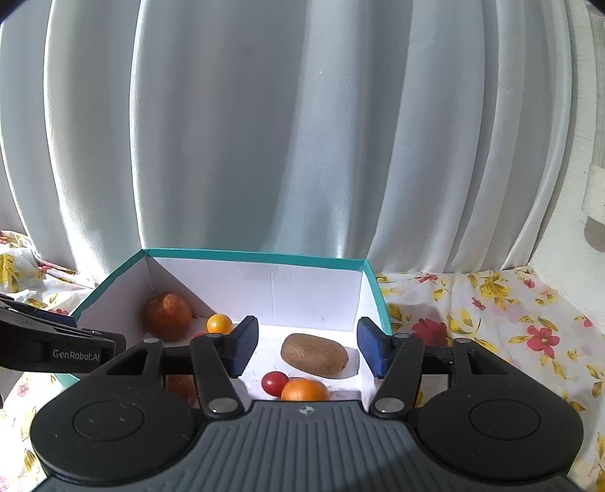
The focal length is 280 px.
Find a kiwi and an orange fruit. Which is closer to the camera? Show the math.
Kiwi: pixel (318, 356), depth ≈ 29.1 cm
Orange fruit: pixel (219, 323), depth ≈ 32.8 cm
Depths: 29.1 < 32.8
Closer: kiwi
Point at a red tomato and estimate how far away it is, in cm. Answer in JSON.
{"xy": [274, 381], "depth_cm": 25.5}
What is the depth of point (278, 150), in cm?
34.8
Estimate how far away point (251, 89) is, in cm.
30.1
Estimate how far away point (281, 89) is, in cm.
30.7
